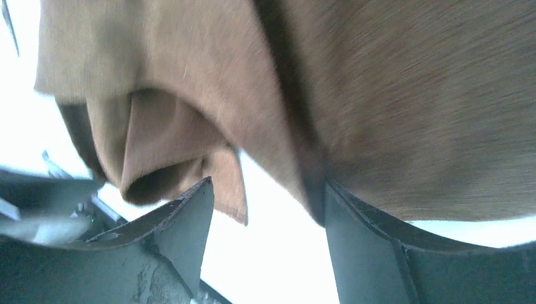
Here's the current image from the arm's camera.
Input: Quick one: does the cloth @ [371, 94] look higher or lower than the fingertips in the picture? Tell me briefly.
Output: In the picture, the cloth @ [371, 94] appears higher than the fingertips.
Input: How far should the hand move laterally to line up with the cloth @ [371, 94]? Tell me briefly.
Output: Approximately 4.5 cm to the right.
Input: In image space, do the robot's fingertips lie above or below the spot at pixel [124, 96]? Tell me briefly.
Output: The robot's fingertips appear below the spot at pixel [124, 96] in the camera image.
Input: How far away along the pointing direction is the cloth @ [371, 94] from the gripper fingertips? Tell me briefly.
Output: Approximately 1.1 cm.
